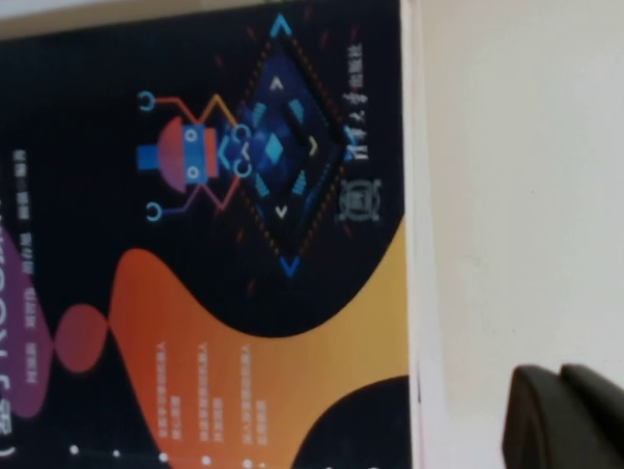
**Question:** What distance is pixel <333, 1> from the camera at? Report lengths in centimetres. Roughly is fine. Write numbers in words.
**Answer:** twenty-one centimetres

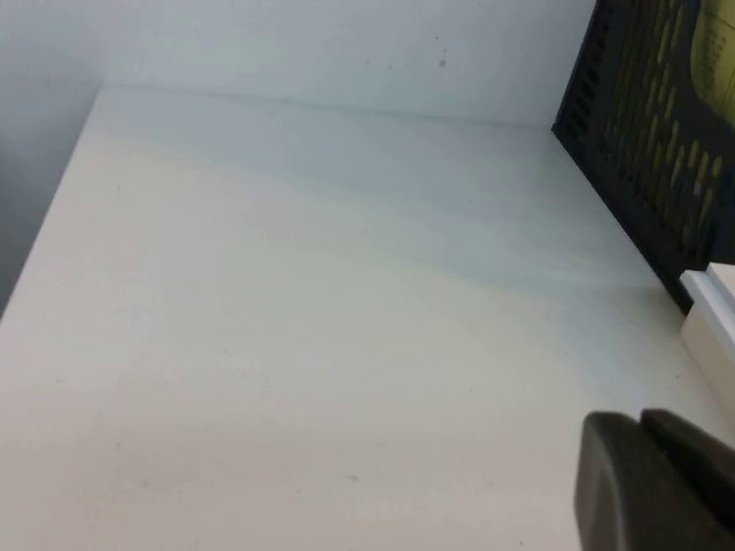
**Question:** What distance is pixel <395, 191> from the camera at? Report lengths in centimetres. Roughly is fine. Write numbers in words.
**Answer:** fifty-four centimetres

